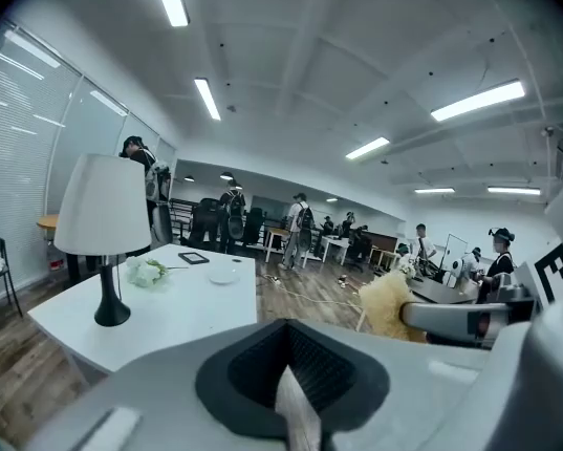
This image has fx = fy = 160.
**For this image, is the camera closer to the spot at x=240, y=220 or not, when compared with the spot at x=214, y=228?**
no

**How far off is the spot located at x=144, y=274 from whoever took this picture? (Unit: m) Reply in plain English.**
Estimated at 0.38m.

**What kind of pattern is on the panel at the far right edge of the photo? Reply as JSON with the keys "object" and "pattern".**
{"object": "panel at the far right edge", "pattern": "black and white blocky squares, like a printed marker"}

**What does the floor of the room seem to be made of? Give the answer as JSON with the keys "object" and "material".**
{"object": "floor", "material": "wood or wood-look planks"}

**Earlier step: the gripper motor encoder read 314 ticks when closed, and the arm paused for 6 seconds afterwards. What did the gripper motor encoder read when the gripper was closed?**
314 ticks

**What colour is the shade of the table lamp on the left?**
White

